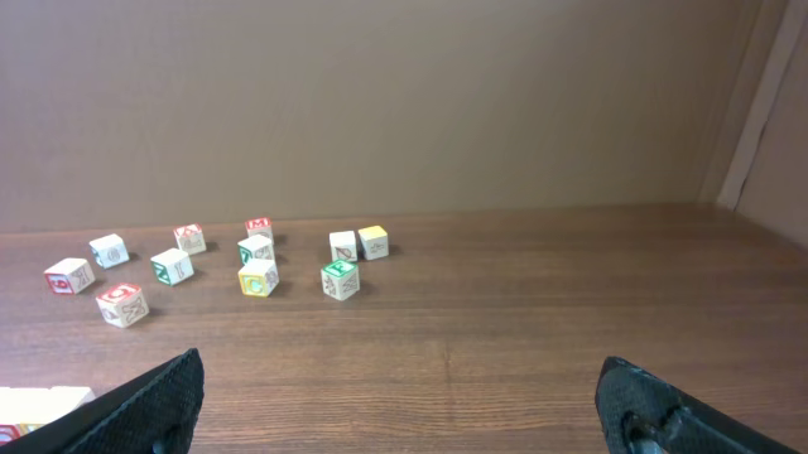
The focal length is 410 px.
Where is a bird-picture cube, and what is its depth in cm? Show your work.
Position in the image: (121, 302)
Edge pixels: (113, 288), (133, 321)
Size in pixels = sqrt((133 - 113)^2 + (321 - 288)^2) = 39 px
True size: about 4.0 cm
Depth = focal length * true size / size in pixels = 410 * 4.0 / 39 = 42.1 cm
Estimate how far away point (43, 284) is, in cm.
48.4
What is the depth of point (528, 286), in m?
0.450
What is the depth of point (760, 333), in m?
0.370
